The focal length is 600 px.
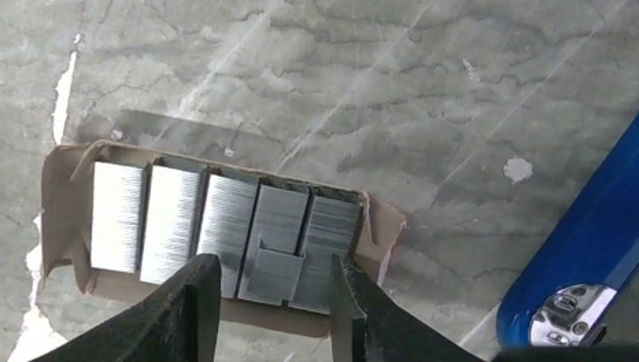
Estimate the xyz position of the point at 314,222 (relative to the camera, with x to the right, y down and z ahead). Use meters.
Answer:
(-0.001, 0.011, 0.155)

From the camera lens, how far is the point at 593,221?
157mm

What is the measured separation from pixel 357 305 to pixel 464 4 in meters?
0.08

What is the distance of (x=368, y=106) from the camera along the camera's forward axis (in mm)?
151

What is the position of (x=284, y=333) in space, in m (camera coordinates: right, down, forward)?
(-0.011, 0.045, 0.175)

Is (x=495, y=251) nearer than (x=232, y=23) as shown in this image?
No

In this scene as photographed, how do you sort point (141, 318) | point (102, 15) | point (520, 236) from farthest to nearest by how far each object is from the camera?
point (520, 236)
point (102, 15)
point (141, 318)

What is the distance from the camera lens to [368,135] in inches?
6.05

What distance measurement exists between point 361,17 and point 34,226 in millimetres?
103

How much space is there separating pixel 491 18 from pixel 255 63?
58mm

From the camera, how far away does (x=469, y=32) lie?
14.5 cm

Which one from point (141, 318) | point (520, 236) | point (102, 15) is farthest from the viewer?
point (520, 236)

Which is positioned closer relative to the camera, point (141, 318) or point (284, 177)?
point (141, 318)

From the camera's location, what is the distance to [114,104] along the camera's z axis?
14.8 centimetres

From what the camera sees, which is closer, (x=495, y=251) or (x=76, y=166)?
(x=76, y=166)

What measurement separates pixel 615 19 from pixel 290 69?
79 mm

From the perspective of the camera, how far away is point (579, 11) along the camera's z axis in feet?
0.47

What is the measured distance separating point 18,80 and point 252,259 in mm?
74

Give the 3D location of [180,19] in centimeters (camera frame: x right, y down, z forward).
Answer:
(-3.3, -3.8, 14.1)

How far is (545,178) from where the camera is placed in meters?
0.16

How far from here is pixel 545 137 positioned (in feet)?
0.51

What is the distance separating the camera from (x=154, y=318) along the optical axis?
0.10m

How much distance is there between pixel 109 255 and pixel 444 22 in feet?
0.34
